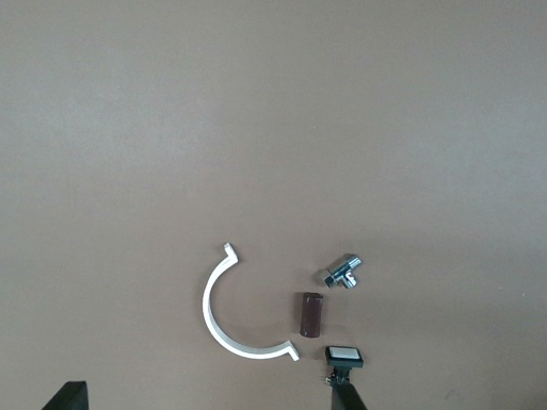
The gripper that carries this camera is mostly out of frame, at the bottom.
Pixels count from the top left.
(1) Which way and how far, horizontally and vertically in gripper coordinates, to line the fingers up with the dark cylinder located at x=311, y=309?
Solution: 0.118 meters to the right / 0.059 meters down
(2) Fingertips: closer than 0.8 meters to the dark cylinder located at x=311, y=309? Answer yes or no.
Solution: yes
